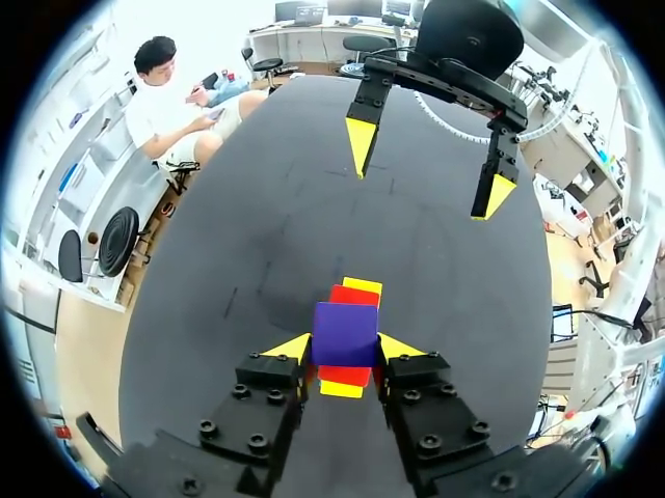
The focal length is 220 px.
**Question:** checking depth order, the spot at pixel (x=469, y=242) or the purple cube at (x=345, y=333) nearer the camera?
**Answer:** The purple cube at (x=345, y=333)

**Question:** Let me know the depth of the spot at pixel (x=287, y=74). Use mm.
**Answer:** ~2000 millimetres

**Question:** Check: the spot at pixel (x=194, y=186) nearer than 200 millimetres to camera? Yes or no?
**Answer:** No

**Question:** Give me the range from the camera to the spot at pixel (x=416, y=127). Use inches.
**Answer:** ~15 inches

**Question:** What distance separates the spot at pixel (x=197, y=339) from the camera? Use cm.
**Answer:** ~22 centimetres

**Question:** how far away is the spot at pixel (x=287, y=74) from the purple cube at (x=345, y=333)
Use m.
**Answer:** ~3.07 metres

